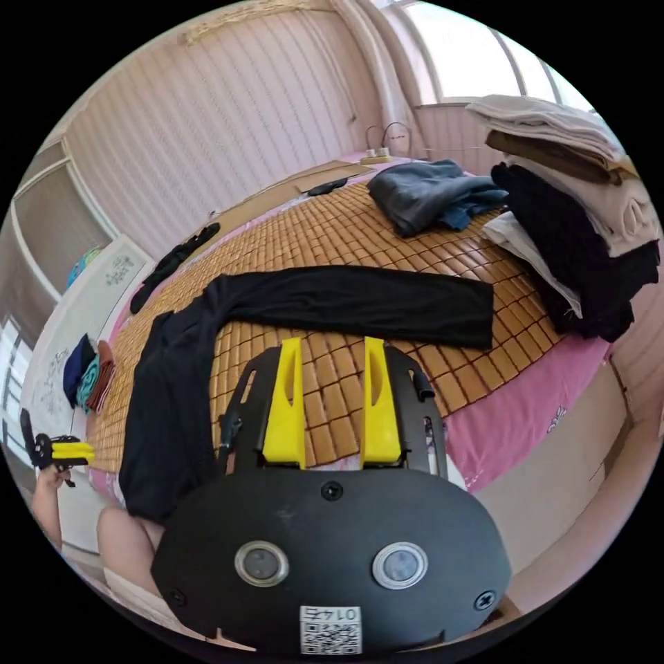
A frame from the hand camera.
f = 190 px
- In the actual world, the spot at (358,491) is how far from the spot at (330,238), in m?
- 0.452 m
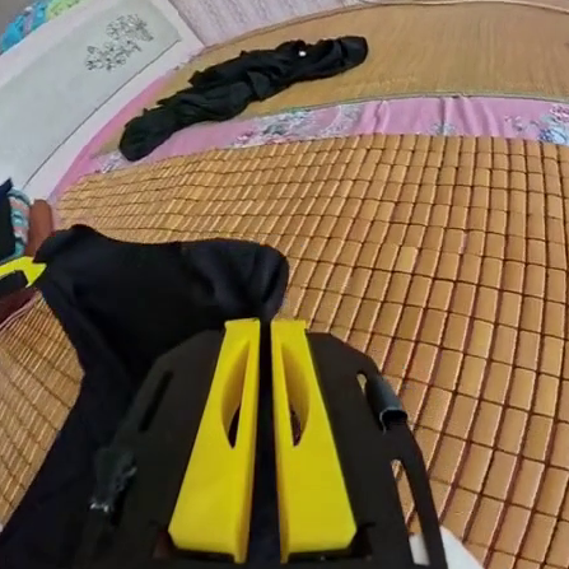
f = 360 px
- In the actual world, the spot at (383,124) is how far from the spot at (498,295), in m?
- 0.384 m
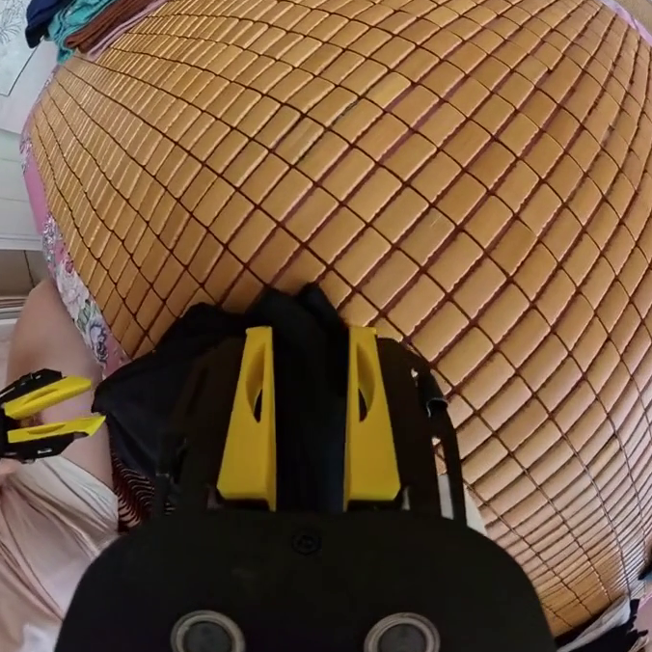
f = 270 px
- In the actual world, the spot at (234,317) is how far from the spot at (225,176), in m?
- 0.113 m
